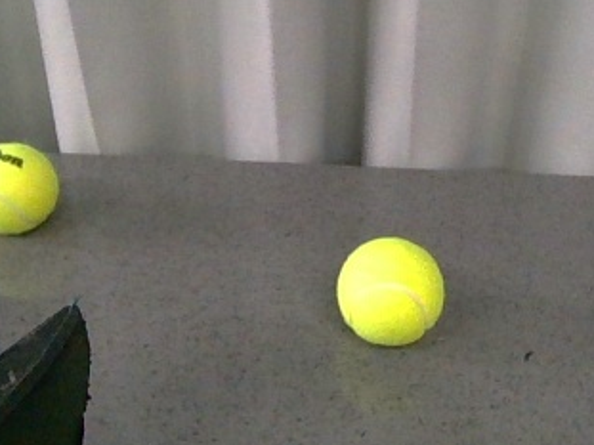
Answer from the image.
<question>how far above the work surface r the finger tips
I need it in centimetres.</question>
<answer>28 centimetres.</answer>
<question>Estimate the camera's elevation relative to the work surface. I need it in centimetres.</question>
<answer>35 centimetres.</answer>
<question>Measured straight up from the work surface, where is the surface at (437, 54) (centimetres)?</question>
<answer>11 centimetres.</answer>
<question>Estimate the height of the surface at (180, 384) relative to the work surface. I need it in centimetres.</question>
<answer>0 centimetres.</answer>
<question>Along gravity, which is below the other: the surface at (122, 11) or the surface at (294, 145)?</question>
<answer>The surface at (294, 145).</answer>
